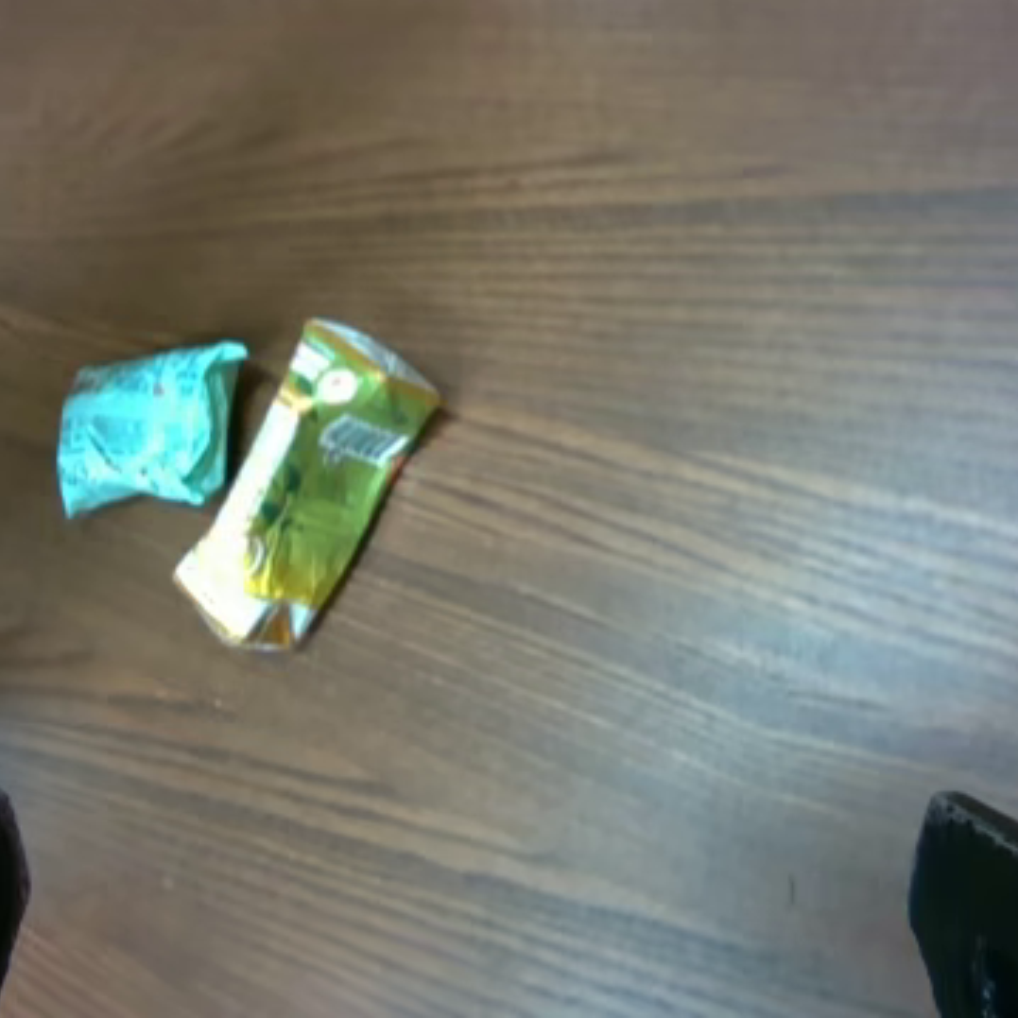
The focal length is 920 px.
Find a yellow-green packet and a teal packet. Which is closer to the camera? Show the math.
Yellow-green packet: pixel (259, 574), depth ≈ 36.9 cm
Teal packet: pixel (146, 418), depth ≈ 42.3 cm
Compare the depths: 36.9 < 42.3
Closer to the camera: yellow-green packet
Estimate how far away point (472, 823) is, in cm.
36.6
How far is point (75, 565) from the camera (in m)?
0.48
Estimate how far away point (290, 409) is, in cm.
36.1
